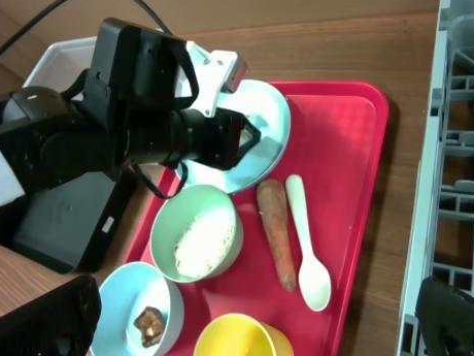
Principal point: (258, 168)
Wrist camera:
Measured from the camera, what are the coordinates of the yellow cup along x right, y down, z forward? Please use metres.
[-0.021, 0.155, 0.310]
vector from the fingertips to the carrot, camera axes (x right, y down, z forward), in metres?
[0.017, -0.005, 0.292]
